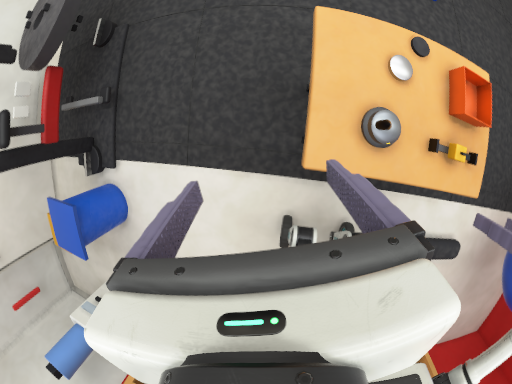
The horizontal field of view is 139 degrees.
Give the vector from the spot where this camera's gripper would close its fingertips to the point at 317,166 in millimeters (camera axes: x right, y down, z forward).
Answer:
(140, -50, 280)

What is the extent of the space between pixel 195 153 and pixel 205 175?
0.162 meters

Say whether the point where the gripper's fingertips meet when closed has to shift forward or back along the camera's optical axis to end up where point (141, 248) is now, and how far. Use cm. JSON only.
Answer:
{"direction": "back", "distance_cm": 9.8}

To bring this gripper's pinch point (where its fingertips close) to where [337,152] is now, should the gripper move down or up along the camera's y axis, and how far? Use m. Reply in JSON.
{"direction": "up", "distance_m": 0.083}

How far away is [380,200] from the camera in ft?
0.369

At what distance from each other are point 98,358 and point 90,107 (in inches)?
101.31

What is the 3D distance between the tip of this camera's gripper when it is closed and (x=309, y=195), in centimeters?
116.2

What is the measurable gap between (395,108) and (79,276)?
3.526 metres

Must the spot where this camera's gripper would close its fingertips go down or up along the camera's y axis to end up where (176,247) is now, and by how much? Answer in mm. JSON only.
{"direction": "down", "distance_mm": 51}

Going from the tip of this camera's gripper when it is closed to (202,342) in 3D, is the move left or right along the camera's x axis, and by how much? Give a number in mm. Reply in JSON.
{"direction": "left", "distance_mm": 21}

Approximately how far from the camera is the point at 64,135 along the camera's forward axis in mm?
1479

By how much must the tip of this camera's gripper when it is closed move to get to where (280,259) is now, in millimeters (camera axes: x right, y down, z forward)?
(2, 35, -135)

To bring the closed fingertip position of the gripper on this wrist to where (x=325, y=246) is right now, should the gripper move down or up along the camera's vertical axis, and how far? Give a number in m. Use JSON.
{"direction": "down", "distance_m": 0.031}

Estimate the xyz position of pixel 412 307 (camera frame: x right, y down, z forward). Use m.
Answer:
(0.043, 0.031, 0.040)

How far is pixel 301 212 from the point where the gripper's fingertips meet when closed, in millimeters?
1195

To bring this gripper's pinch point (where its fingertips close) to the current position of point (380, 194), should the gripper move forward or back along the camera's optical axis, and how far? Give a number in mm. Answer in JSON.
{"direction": "back", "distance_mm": 89}

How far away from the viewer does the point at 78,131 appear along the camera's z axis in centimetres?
139.7

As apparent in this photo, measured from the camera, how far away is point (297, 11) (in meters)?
0.992

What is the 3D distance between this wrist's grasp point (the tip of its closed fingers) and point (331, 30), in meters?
0.462

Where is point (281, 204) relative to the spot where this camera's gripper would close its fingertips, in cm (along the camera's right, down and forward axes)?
(15.9, 9.2, 115.5)
